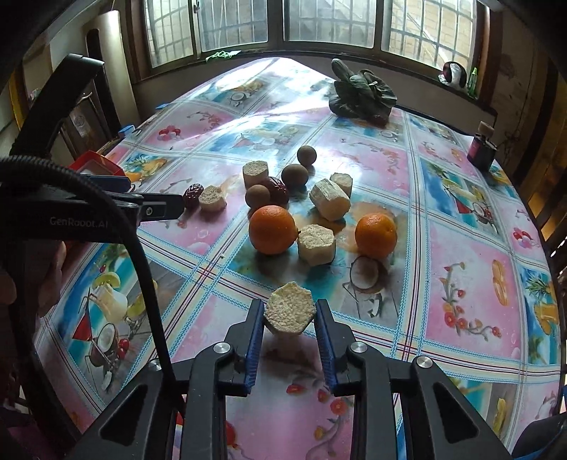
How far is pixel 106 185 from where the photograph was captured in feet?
0.519

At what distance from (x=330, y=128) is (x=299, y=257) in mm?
254

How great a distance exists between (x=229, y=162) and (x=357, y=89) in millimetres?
296

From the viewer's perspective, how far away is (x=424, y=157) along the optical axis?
265 mm

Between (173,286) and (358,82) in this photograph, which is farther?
(358,82)

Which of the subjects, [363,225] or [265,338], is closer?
[265,338]

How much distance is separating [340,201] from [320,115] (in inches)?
10.97

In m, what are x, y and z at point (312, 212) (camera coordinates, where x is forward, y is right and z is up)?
(0.191, 0.024, 0.035)

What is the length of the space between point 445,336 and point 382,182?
171 mm

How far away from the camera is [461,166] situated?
26.7 cm

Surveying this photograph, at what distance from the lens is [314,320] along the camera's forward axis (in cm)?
11.4

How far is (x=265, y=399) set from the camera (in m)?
0.104

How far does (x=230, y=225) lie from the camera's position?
0.598 ft

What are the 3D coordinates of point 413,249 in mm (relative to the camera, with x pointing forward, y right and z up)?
(165, 109, 1)

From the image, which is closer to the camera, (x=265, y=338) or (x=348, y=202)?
(x=265, y=338)

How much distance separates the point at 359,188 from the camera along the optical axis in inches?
8.34

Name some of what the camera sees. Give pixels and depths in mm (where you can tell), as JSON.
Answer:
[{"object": "desk", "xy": [460, 247], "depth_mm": 165}, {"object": "small dark bottle", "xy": [482, 147]}]

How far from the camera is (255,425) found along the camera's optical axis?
94 mm
